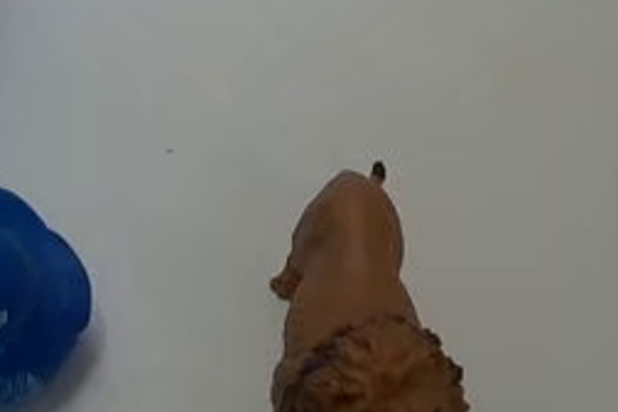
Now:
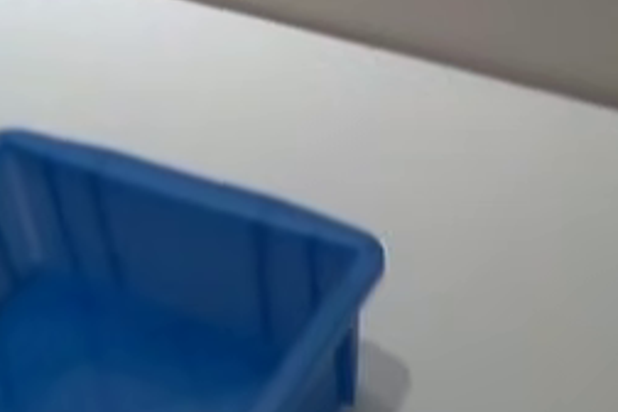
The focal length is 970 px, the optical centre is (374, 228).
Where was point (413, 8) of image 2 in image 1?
out of view
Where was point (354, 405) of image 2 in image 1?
out of view
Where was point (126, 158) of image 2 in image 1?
out of view
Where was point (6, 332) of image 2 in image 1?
out of view
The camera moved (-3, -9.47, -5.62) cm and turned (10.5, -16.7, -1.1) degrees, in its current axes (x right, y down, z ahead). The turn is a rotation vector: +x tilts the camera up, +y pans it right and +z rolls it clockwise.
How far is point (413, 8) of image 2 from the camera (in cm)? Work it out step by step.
In image 1: out of view, so can't triangulate
Estimated depth: about 58.0 cm
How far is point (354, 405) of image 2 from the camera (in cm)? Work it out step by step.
In image 1: out of view, so can't triangulate
Estimated depth: about 38.9 cm
